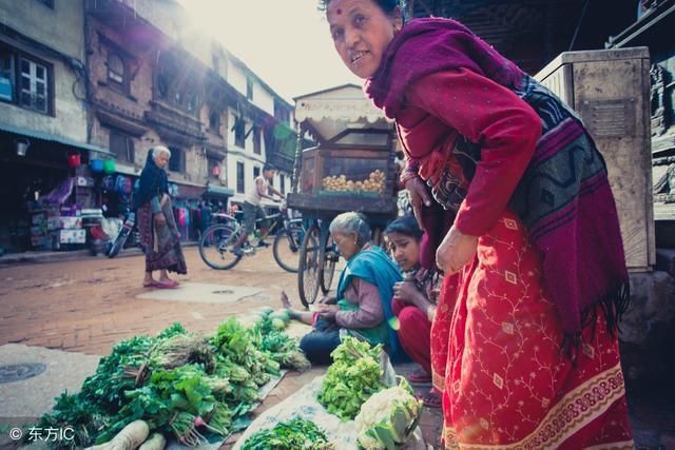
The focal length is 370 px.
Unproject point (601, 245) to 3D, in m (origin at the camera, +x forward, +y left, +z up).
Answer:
(1.03, -0.74, -0.06)

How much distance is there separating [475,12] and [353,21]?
577 cm

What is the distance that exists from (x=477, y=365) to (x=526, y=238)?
0.38m

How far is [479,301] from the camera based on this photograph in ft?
3.49

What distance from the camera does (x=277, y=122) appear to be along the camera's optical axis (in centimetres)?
3028

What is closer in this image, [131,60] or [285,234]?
[285,234]

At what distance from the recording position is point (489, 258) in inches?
42.4

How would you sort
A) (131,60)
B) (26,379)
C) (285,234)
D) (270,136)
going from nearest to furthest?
1. (26,379)
2. (285,234)
3. (131,60)
4. (270,136)

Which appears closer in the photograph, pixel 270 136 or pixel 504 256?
pixel 504 256

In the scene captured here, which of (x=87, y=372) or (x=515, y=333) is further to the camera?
(x=87, y=372)

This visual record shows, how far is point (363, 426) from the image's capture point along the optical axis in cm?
189

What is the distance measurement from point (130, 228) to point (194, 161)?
31.7 ft

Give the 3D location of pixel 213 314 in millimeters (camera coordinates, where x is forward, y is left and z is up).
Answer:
(4504, 1516, -1097)

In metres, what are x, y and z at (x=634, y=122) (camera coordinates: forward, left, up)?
(2.22, -1.79, 0.62)

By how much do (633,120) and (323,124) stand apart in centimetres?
469

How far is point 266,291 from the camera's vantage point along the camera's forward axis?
6012 mm

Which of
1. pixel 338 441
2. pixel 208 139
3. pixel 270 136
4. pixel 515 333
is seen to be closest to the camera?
pixel 515 333

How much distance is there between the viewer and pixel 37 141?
11.0 m

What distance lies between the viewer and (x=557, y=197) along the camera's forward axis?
97 cm

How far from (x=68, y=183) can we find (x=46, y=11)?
5.64m

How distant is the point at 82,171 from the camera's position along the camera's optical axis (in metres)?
12.8

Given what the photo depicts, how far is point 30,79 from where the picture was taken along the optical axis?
11523 millimetres

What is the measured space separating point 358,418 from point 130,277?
6.86m
